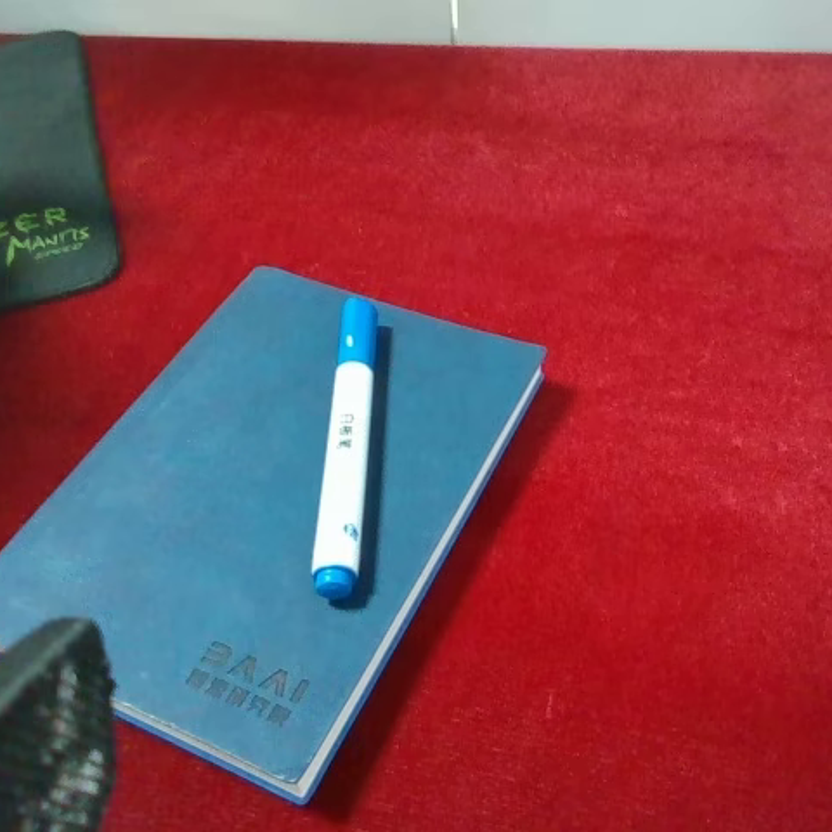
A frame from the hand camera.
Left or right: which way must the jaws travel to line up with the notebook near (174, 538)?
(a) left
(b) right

(a) left

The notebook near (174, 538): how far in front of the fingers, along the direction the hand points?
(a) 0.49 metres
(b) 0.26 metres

(b) 0.26 metres

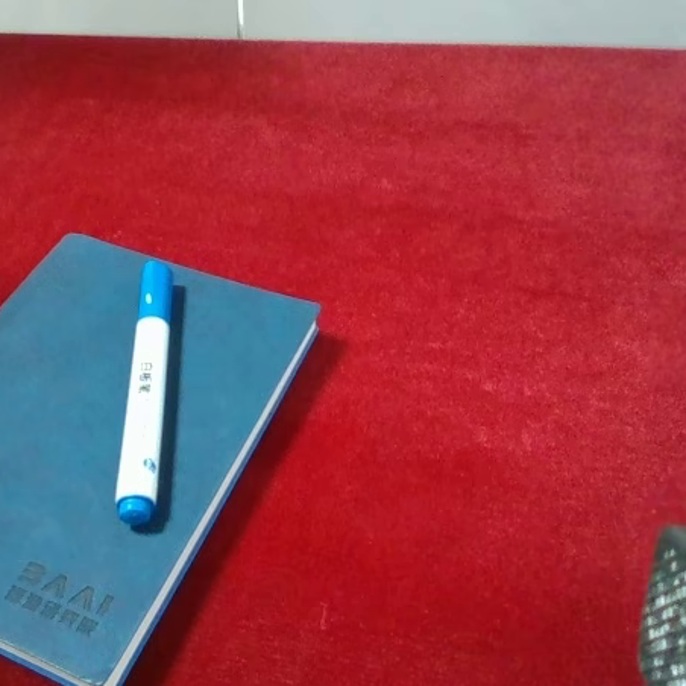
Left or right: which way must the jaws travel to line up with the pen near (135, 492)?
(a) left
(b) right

(a) left

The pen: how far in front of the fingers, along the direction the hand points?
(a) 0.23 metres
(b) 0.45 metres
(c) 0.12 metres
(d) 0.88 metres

(a) 0.23 metres

